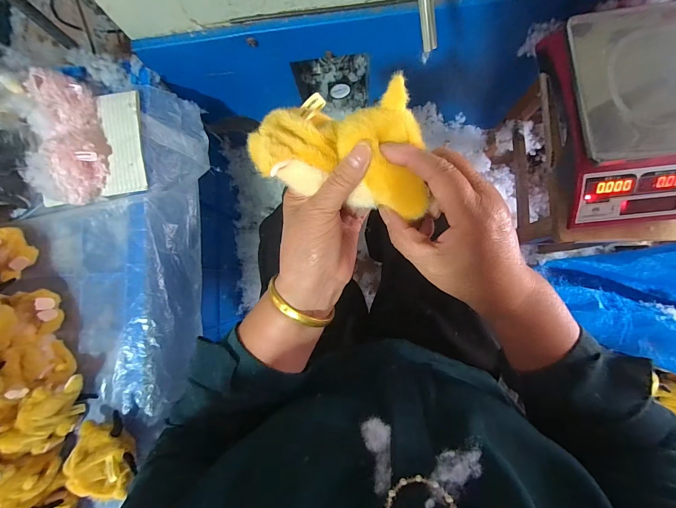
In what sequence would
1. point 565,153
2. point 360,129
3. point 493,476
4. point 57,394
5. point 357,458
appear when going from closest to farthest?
1. point 493,476
2. point 357,458
3. point 360,129
4. point 57,394
5. point 565,153

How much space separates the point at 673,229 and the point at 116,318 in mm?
936

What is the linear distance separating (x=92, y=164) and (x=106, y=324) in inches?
10.31

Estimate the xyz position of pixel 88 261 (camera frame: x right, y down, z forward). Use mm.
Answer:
(-416, 12, 522)

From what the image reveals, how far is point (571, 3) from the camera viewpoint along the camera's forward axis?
1.805 ft

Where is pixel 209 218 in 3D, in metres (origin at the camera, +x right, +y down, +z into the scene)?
(-0.315, -0.086, 0.768)

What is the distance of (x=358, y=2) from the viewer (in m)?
0.472

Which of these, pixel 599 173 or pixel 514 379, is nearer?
pixel 514 379

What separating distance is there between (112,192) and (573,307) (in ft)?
3.459

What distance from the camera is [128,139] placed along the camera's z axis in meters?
0.522

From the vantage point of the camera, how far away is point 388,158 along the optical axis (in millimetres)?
220

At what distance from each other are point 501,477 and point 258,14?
620 millimetres

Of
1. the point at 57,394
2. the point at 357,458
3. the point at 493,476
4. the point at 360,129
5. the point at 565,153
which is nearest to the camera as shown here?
the point at 493,476

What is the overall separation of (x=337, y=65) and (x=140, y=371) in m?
0.685

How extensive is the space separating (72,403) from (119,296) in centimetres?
16.2

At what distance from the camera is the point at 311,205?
22.9cm

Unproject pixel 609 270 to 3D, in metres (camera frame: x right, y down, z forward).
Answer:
(0.757, 0.046, 0.875)

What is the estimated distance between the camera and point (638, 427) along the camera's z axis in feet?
0.766

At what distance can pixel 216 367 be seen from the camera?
0.272m

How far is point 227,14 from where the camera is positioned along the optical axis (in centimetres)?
48.1

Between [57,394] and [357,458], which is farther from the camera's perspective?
[57,394]

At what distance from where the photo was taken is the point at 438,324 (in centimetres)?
41.8
